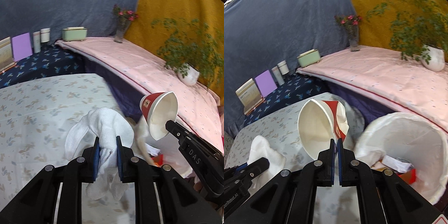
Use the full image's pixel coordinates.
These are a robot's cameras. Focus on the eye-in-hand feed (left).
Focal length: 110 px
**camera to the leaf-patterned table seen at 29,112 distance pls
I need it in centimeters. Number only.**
25.1

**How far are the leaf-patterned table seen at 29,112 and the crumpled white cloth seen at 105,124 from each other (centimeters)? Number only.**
28.3

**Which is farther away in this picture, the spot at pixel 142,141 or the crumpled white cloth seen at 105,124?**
spot at pixel 142,141

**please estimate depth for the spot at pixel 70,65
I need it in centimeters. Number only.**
65.8

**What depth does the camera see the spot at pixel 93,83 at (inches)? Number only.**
15.7

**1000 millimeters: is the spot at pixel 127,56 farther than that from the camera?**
No.

